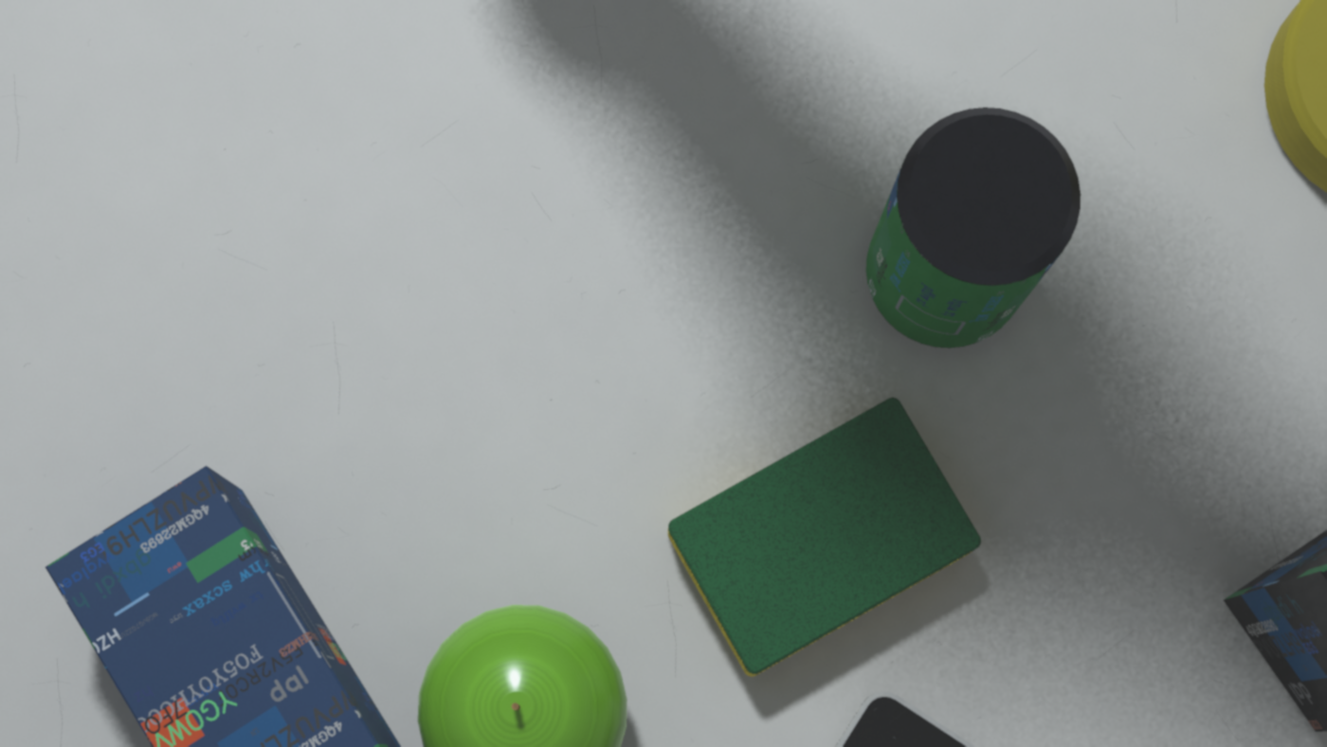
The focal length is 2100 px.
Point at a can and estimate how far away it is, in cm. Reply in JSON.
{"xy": [972, 226], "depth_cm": 74.6}
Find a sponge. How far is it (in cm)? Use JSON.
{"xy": [823, 536], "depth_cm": 82.0}
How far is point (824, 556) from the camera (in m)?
0.818
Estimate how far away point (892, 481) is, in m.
0.824
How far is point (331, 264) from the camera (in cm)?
86.8
